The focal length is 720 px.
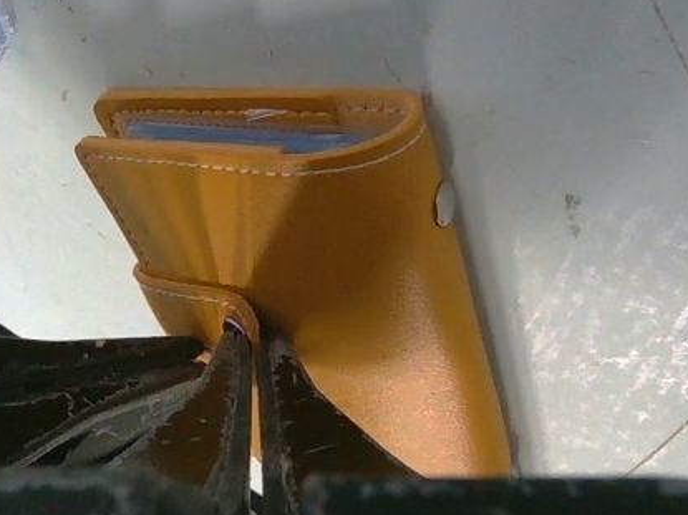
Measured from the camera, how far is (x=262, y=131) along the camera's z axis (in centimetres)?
11.9

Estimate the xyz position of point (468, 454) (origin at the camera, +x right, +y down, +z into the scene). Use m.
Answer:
(0.024, 0.039, 0.143)

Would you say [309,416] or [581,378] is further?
[581,378]

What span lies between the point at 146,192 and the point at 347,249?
0.141ft

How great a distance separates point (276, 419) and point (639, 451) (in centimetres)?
7.4

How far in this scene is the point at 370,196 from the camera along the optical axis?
0.340 feet

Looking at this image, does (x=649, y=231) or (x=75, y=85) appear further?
(x=75, y=85)

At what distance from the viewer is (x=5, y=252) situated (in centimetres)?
23.1

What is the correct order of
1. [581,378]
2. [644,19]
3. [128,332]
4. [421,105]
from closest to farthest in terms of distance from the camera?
[644,19], [421,105], [581,378], [128,332]

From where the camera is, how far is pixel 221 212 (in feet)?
0.398

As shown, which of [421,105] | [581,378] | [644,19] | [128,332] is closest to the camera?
[644,19]

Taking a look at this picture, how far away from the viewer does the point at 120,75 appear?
13.2 cm

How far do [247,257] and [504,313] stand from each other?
0.149 feet

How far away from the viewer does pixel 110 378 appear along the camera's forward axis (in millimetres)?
136

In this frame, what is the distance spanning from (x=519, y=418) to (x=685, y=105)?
7.8 centimetres

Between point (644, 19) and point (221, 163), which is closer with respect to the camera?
point (644, 19)

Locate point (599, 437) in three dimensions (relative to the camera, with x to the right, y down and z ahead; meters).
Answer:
(0.046, 0.033, 0.137)

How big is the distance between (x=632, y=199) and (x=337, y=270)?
4.5 centimetres

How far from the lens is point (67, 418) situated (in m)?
0.123

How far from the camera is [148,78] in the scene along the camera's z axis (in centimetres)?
12.9

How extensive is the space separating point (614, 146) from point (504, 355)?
0.052m

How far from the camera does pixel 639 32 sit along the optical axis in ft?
0.268

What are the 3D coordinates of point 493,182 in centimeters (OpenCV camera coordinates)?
(2.1, -1.1, 10.7)
